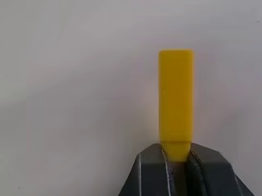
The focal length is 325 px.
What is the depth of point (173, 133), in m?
0.091
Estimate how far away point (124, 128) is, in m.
0.106
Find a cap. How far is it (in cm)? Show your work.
Location: (176, 100)
Opposite edges: (176, 49), (176, 161)
Span in the image = 161 - 49 = 112 px
True span: about 3.1 cm
Depth = focal length * true span / span in the image = 325 * 3.1 / 112 = 9.0 cm
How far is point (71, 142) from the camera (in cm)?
10.7
